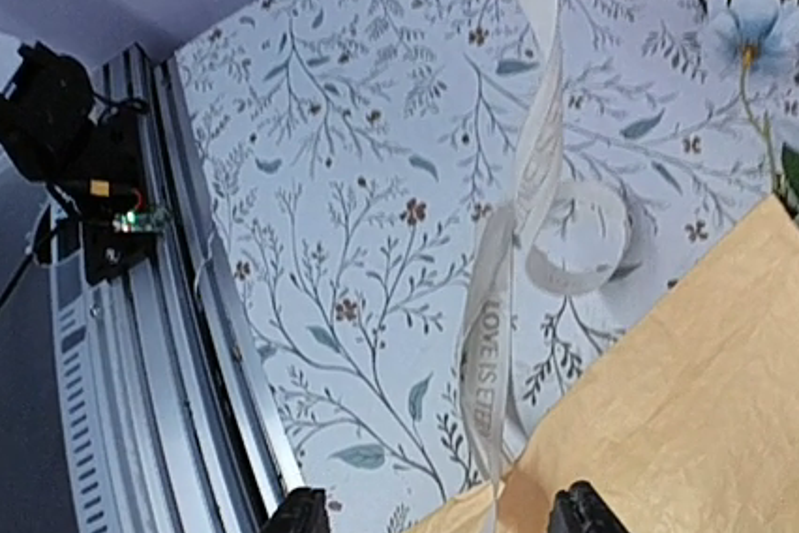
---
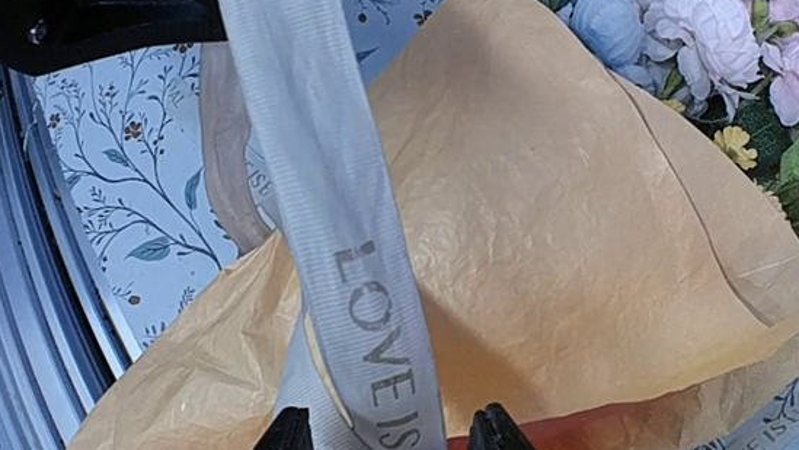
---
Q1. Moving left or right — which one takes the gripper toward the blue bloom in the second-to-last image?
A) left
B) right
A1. B) right

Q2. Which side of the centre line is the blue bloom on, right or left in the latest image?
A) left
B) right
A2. B) right

